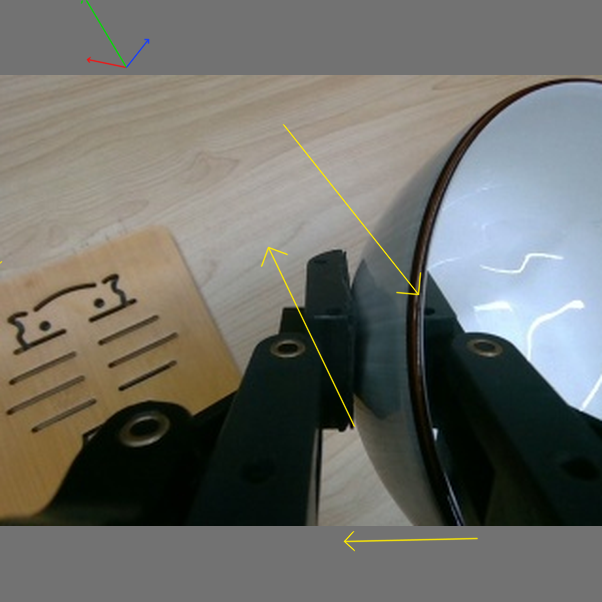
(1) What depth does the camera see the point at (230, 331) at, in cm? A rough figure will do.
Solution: I'd estimate 26 cm.
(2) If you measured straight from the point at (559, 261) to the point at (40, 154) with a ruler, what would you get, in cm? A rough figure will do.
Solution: About 31 cm.
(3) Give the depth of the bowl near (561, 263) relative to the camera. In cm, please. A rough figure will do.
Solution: About 16 cm.
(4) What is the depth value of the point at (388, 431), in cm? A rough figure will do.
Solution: 8 cm.
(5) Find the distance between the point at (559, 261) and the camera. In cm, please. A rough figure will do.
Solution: Looks like 16 cm.
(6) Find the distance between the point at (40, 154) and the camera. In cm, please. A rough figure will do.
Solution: Approximately 28 cm.
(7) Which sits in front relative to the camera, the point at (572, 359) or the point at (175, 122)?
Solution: That's the point at (572, 359).
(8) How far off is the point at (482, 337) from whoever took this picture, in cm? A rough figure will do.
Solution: The camera is 8 cm from the point at (482, 337).
